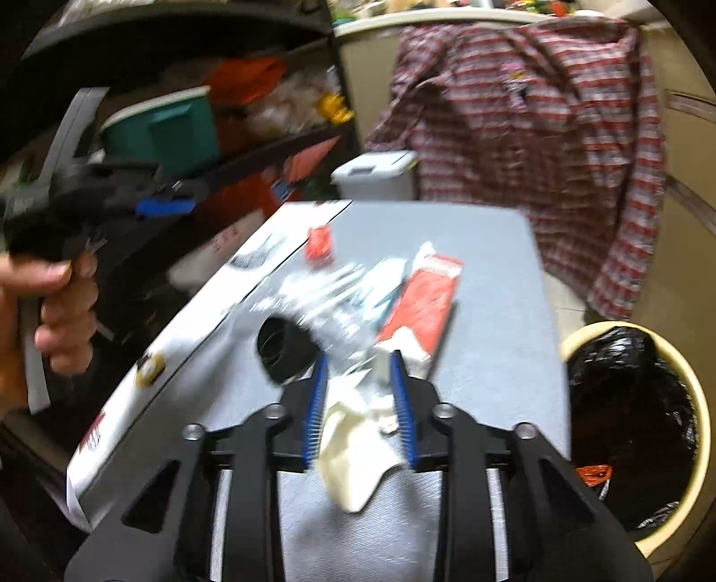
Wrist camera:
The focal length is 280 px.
The distance between the lens and the spot at pixel (433, 284) is 0.22 m.
From the viewpoint of this photo, the spot at pixel (423, 127) is 0.71 m away.
The spot at pixel (300, 304) and the spot at pixel (160, 236) sit about 0.38 m from each other.
Measured from the camera, the spot at pixel (477, 293) is 0.28 m away.
The depth at the spot at pixel (366, 174) is 0.64 m.
The distance from the camera to the spot at pixel (368, 402) is 0.20 m.
